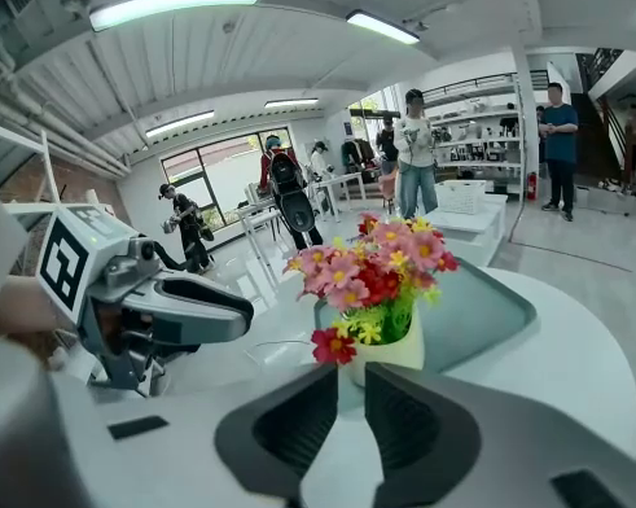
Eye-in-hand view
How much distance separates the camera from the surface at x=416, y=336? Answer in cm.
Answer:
19.5 cm
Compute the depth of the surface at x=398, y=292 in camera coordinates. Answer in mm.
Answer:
151 mm
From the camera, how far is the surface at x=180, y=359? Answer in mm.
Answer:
1382 mm
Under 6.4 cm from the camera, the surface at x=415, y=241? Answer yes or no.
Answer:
no
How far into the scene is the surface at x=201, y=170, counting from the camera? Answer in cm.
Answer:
387.9 cm
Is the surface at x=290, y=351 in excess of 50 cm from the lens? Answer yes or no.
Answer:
yes
